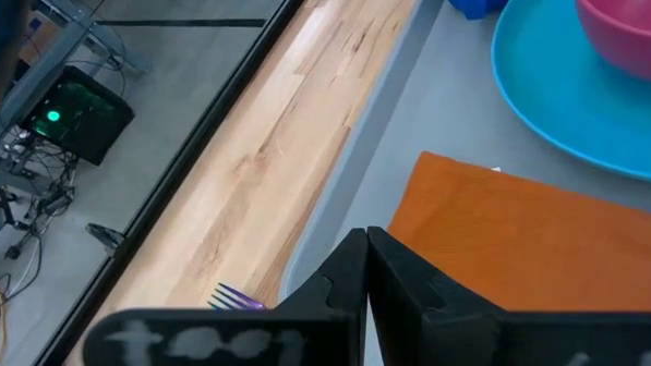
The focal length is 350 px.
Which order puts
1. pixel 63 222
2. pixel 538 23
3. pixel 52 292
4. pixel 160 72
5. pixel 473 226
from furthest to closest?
pixel 160 72
pixel 63 222
pixel 52 292
pixel 538 23
pixel 473 226

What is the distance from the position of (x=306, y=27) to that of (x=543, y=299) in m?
0.43

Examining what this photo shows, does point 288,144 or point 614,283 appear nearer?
point 614,283

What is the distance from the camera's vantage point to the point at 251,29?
2.41m

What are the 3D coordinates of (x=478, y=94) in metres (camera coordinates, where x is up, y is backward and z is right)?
(0.079, -0.308, 0.135)

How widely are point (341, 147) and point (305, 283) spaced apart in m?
0.29

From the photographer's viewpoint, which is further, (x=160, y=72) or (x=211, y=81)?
(x=160, y=72)

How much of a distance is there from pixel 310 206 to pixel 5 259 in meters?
3.26

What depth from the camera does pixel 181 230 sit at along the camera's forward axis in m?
0.42

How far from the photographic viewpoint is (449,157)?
0.29 metres

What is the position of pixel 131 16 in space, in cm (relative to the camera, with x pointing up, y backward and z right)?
(175.6, -375.1, -204.7)

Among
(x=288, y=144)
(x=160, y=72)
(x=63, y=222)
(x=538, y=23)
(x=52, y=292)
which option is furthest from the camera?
(x=160, y=72)

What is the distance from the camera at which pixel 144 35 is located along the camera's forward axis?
10.933 feet

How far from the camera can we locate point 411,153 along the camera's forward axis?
31.4 centimetres

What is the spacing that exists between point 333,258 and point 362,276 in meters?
0.01

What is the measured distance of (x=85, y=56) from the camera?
298.0 centimetres

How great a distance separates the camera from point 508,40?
0.30 m

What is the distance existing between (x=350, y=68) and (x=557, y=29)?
0.20 metres

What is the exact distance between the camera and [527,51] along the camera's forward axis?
294 mm

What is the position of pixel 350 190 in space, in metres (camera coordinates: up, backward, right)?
(-0.006, -0.321, 0.023)

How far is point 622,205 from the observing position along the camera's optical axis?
0.20 meters

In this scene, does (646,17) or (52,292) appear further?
(52,292)

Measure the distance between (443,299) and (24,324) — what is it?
112.35 inches
